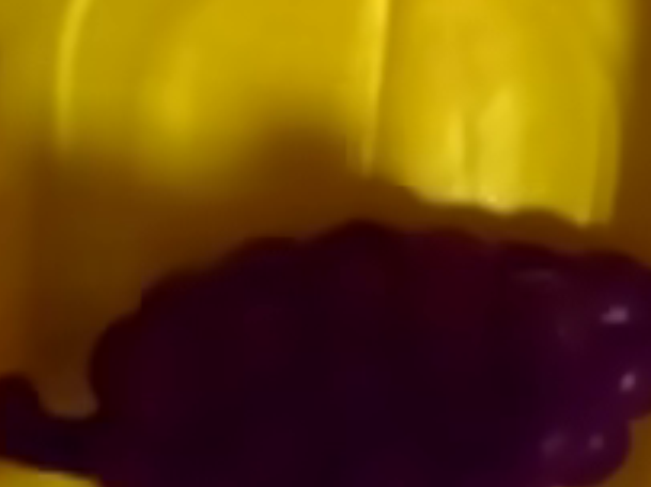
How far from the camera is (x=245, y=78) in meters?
0.235

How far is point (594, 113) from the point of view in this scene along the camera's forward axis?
23.7 centimetres

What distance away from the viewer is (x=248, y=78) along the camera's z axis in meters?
0.235

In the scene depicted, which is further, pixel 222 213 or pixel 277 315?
pixel 222 213

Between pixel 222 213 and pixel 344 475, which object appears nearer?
pixel 344 475

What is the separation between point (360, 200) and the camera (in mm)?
240

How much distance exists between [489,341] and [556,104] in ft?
0.187

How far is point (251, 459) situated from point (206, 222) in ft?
0.176

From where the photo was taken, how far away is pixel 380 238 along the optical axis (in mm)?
215

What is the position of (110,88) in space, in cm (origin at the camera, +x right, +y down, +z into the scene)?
(-4.1, -3.0, 23.4)

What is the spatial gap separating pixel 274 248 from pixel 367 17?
50 mm

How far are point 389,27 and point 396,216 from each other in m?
0.037

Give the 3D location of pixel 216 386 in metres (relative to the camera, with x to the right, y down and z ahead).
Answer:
(-0.018, 0.024, 0.207)

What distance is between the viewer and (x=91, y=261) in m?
0.241

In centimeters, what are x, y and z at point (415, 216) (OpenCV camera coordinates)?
(1.7, -0.5, 24.0)

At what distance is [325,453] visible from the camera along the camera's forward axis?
0.206m

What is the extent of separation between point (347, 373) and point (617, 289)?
1.90 inches

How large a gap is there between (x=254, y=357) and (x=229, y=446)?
16 millimetres

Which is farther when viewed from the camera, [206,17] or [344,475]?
[206,17]

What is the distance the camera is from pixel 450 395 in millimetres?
205

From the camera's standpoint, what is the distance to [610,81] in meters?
0.235
